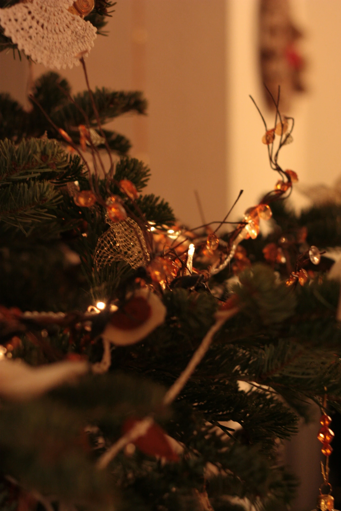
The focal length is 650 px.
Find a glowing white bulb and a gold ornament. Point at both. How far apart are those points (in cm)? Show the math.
Glowing white bulb: pixel (190, 257), depth ≈ 62.4 cm
Gold ornament: pixel (122, 245), depth ≈ 62.5 cm
Gap across the image ≈ 6.6 cm
Depth gap = 62.5 - 62.4 = 0.1 cm
Total distance = √(gap across the image² + depth gap²) = √(6.6² + 0.1²) = 6.6 cm
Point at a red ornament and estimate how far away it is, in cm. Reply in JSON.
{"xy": [152, 441], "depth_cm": 45.5}
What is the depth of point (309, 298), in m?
0.481
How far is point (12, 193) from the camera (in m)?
0.615
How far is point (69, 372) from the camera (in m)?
0.446
